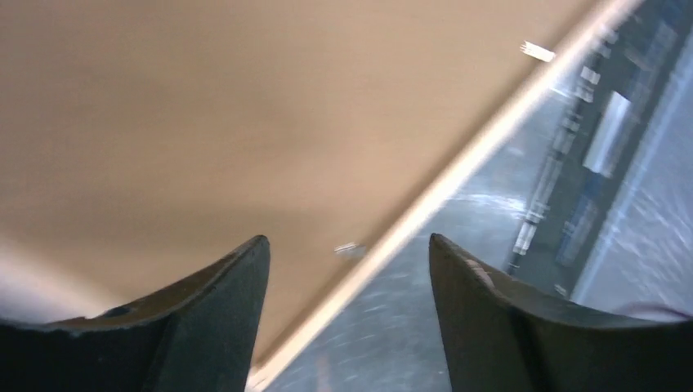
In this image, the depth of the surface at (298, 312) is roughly 255 millimeters.
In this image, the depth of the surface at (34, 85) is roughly 149 millimeters.
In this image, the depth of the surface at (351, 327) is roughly 281 millimeters.
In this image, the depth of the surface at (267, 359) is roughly 258 millimeters.
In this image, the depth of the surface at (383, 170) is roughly 242 millimeters.
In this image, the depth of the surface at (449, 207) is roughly 280 millimeters.
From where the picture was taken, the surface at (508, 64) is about 254 millimeters away.
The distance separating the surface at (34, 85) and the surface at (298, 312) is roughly 194 millimeters.
